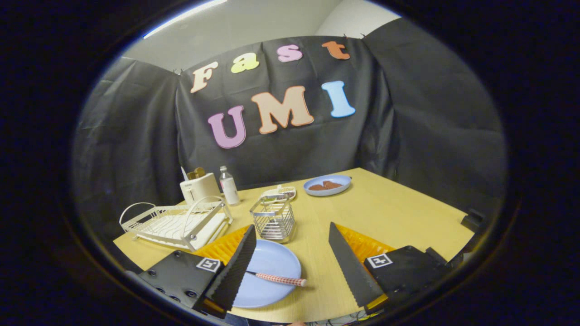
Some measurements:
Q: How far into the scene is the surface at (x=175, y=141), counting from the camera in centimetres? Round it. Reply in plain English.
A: It's roughly 89 centimeters from the lens.
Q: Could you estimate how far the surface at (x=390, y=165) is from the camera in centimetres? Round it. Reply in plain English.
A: It's roughly 82 centimeters from the lens.
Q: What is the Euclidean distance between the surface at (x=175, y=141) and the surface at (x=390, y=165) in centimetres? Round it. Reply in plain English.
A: Somewhere around 160 centimeters.
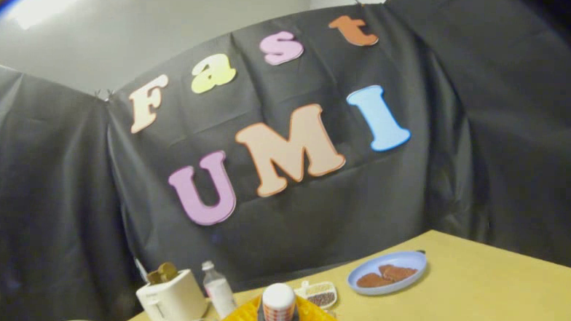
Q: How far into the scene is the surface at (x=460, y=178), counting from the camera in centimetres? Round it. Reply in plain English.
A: It's roughly 71 centimeters from the lens.
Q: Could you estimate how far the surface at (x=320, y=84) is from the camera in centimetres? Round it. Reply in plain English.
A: It's roughly 95 centimeters from the lens.
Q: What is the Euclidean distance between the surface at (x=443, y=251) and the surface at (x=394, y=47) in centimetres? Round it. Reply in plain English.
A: Somewhere around 96 centimeters.
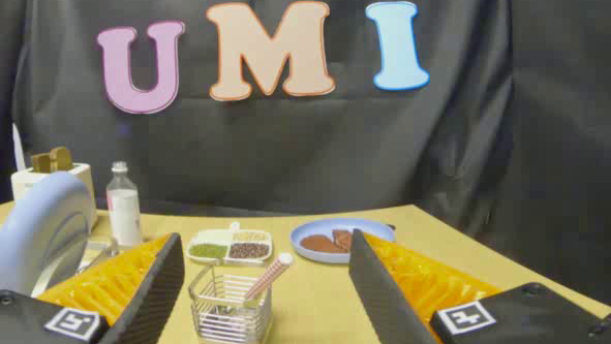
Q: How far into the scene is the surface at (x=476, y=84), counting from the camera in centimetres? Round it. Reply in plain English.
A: It's roughly 88 centimeters from the lens.
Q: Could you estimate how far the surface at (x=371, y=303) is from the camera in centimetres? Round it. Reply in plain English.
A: It's roughly 13 centimeters from the lens.
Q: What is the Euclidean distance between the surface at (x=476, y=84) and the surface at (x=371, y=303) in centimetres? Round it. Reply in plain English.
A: Somewhere around 96 centimeters.
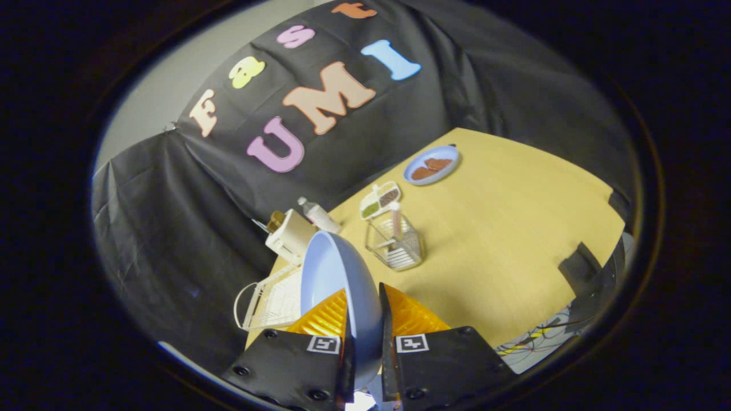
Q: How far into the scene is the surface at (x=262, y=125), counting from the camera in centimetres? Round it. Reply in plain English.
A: It's roughly 75 centimeters from the lens.
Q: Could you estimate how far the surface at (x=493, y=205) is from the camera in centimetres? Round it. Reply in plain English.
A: It's roughly 34 centimeters from the lens.
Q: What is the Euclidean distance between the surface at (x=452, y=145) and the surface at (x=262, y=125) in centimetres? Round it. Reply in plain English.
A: Somewhere around 91 centimeters.
